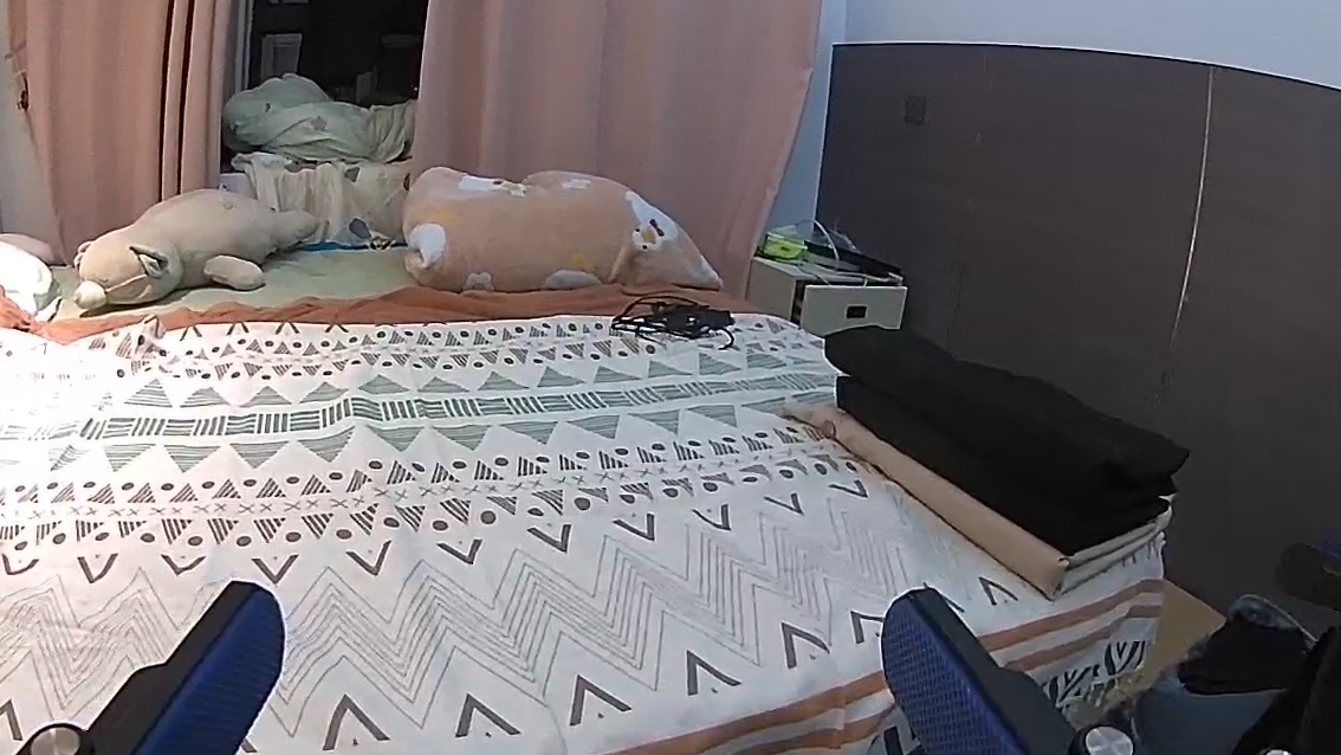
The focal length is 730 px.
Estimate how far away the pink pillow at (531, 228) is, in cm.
153.4
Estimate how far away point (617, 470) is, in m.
0.709
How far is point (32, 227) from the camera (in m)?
1.454
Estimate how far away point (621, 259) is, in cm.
145.3
